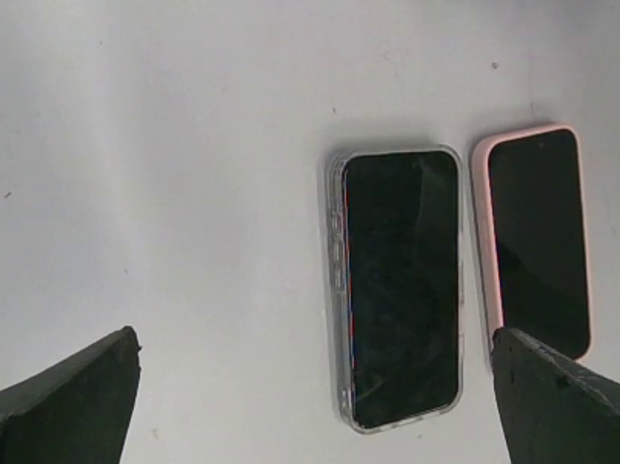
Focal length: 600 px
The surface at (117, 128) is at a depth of 0.258 meters.
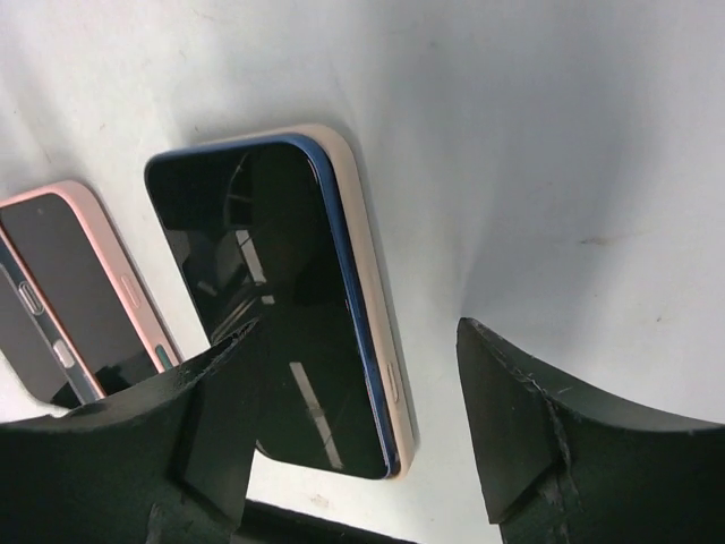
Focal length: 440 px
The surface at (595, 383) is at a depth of 0.144 meters.
